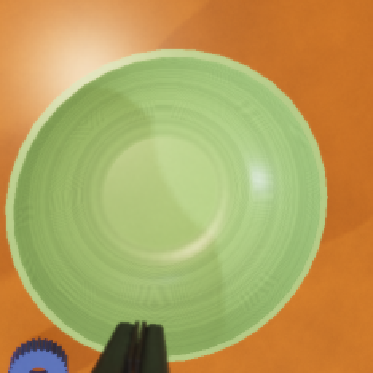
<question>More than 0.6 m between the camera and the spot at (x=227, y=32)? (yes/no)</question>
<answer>no</answer>
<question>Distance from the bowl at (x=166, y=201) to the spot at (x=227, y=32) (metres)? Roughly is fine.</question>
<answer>approx. 0.09 m</answer>
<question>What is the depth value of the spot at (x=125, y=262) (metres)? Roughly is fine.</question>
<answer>approx. 0.28 m</answer>
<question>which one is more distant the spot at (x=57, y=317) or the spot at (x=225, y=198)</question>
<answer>the spot at (x=225, y=198)</answer>
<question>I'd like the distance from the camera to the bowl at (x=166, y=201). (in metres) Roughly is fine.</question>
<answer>approx. 0.28 m</answer>
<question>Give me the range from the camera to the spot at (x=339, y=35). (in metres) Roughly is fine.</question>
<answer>approx. 0.28 m</answer>
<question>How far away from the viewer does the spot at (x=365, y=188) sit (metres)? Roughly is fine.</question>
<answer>approx. 0.30 m</answer>
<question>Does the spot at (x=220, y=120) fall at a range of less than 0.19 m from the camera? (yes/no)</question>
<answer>no</answer>
